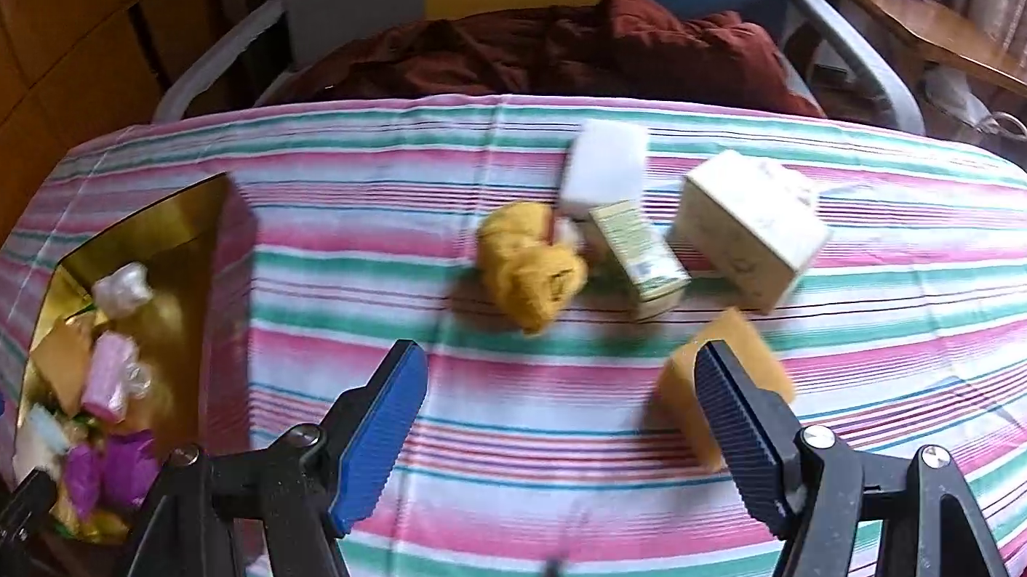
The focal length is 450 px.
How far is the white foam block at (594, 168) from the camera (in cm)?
33.2
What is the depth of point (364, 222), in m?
0.32
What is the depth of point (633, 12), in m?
0.63
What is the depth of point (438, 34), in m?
0.60
